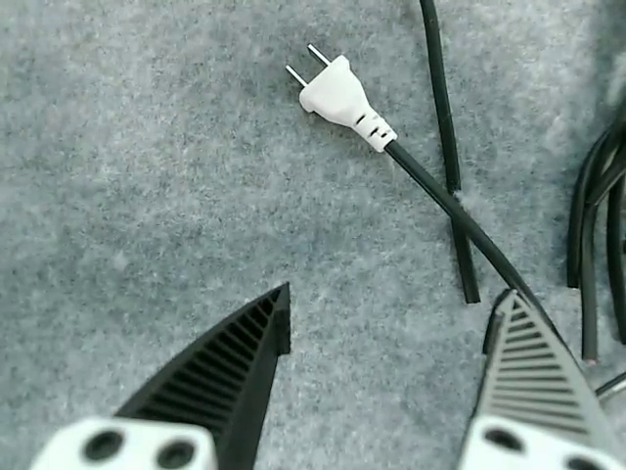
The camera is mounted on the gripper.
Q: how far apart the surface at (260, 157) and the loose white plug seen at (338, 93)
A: 1.6 inches
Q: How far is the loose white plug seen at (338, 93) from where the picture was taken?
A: 6.7 inches
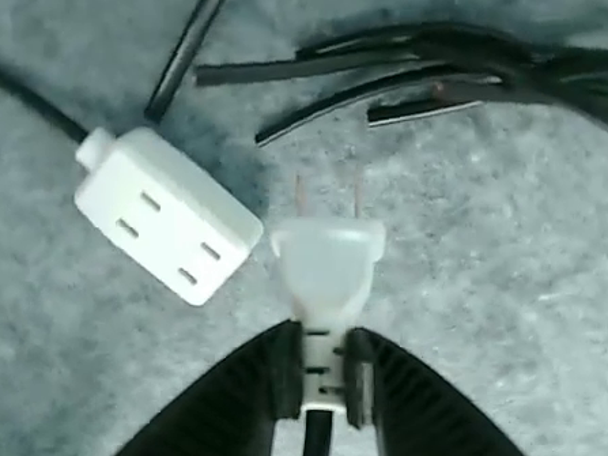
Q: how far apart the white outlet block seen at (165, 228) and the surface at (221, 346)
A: 2.3 inches
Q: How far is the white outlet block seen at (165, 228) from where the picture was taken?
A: 7.2 inches
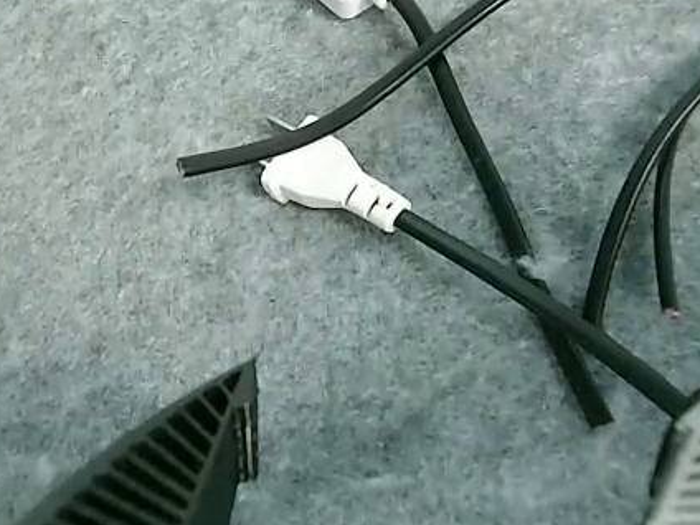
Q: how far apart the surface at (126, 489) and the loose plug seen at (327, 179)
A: 4.5 inches
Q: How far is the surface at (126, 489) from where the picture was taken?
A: 3.7 inches
